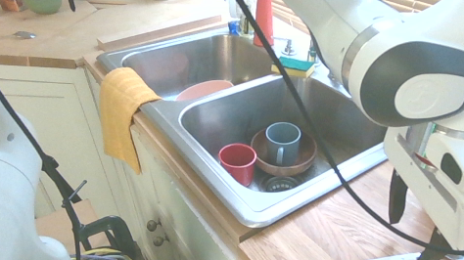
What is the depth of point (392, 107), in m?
0.34
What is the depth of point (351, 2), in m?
0.41
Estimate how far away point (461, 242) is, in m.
0.40
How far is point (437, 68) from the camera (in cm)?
32.0
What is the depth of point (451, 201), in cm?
42.0
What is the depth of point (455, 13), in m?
0.34
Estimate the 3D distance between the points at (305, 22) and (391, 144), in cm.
21.9
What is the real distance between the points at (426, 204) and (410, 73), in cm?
20.7
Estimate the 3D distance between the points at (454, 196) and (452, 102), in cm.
12.4
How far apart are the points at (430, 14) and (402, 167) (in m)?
0.23
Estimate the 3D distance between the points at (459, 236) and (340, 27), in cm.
25.1
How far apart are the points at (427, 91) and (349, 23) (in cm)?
10.8
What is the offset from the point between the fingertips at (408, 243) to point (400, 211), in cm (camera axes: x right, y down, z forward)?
-0.4, -4.2, 2.0
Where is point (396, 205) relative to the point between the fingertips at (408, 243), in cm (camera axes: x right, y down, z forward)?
-1.3, -5.2, 1.1
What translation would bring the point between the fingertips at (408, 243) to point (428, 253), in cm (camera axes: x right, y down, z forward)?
0.1, -0.5, -6.6
